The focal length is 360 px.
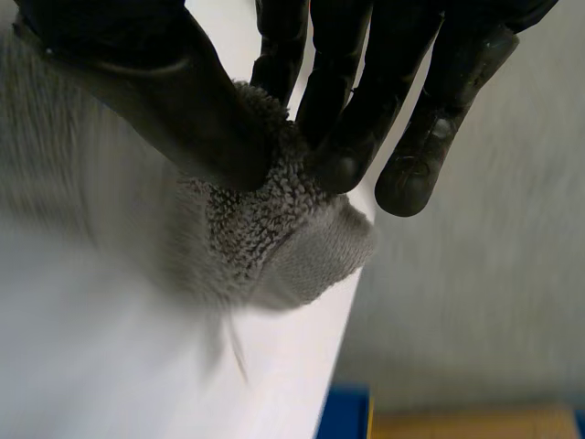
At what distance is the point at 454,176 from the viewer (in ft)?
1.917

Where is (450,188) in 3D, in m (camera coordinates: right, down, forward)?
(0.268, -0.046, 0.598)

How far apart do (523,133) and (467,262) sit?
0.249m

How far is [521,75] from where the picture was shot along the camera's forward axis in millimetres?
487

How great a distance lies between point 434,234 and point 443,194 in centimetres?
8.4

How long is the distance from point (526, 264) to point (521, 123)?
0.843ft

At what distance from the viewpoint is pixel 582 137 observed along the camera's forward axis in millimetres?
503

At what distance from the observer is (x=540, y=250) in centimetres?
60.4

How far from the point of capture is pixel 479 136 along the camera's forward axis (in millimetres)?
543

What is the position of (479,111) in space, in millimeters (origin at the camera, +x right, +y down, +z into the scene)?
(279, -155, 525)

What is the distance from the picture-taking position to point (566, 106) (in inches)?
19.32

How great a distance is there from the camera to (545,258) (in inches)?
24.00

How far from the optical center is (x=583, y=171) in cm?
52.4

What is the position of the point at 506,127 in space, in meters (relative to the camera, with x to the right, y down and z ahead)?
(0.320, -0.131, 0.525)

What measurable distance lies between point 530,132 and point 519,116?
1.17 inches

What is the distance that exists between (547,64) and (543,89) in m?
0.032

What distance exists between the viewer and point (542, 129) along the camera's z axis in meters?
0.512
